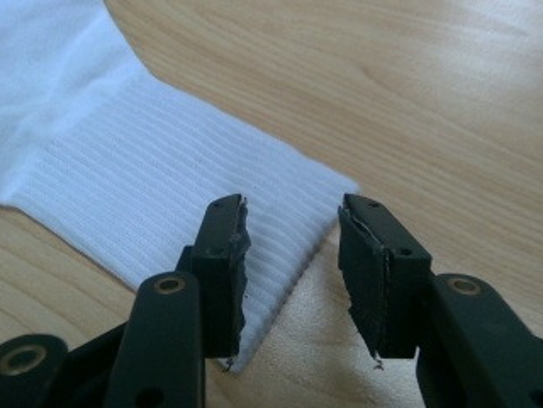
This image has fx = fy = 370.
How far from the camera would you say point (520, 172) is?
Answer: The range from the camera to point (520, 172) is 5.3 inches.
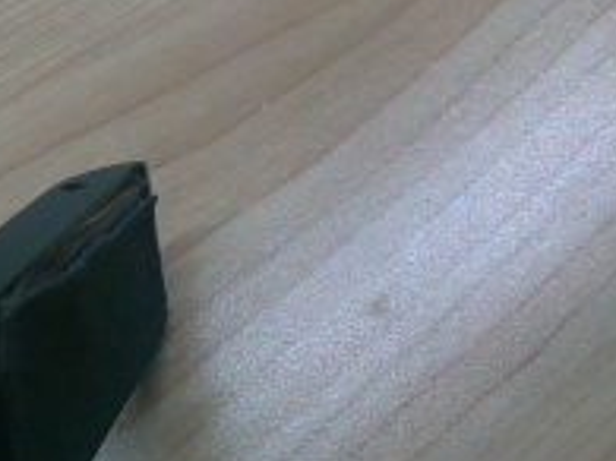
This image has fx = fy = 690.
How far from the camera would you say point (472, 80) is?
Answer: The range from the camera to point (472, 80) is 4.6 inches.
